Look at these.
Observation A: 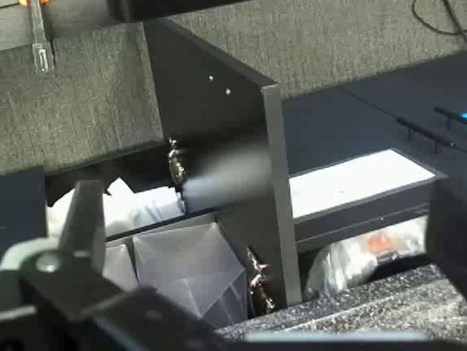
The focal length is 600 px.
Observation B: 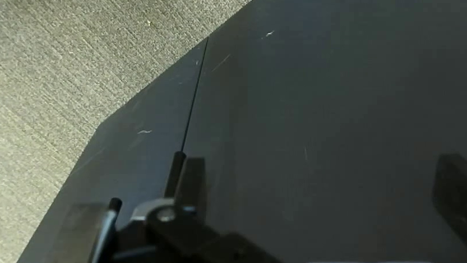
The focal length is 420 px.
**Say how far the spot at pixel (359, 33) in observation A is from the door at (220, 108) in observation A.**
84.5 cm

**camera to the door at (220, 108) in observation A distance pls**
87.3 cm

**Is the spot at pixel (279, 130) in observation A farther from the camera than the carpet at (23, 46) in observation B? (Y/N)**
N

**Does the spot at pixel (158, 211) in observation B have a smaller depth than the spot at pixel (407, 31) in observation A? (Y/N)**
Y

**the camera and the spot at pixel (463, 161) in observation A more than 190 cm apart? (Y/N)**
N

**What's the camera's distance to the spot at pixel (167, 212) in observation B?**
11.7 cm

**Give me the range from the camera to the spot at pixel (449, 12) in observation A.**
163.2 cm

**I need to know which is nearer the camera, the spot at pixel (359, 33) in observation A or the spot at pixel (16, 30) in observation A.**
the spot at pixel (16, 30) in observation A

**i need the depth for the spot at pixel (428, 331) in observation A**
77.0 cm

